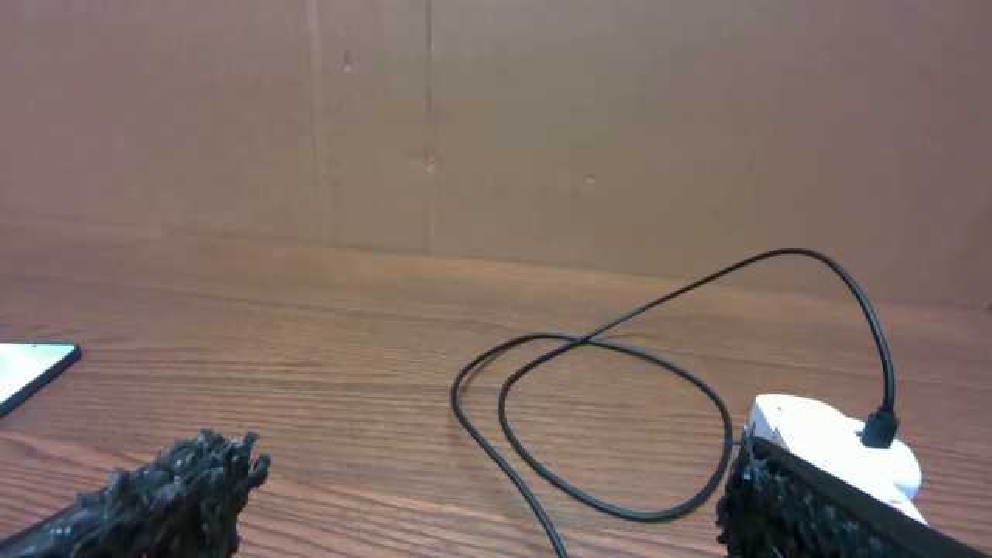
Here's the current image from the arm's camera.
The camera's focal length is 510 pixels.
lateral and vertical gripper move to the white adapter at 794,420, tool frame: right by 18.7cm, down by 13.9cm
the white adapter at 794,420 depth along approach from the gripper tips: 17.5cm
